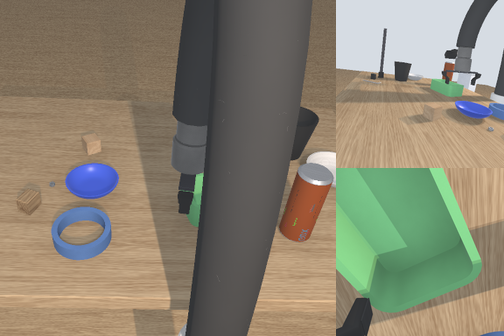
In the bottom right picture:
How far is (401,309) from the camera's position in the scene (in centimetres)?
16.1

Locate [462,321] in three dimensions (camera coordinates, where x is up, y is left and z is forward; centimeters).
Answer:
(-8.4, -5.1, 24.5)

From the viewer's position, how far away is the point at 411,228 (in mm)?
171

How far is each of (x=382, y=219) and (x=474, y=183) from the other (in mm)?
77

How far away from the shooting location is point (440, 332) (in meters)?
0.25

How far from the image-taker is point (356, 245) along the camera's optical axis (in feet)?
0.53

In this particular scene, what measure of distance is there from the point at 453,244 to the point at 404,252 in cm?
4.4

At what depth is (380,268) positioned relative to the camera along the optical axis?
18.2cm

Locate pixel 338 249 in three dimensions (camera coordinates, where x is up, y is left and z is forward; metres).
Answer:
(0.002, 0.054, 0.137)

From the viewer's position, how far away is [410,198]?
157 millimetres

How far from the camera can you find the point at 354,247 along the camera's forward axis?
0.16 meters

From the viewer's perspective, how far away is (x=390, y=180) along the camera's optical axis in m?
0.15

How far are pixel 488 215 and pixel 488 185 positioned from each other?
0.03 meters

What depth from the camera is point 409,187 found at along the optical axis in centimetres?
15.2

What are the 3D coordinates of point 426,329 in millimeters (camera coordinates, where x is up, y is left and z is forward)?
(-93, -8, 249)
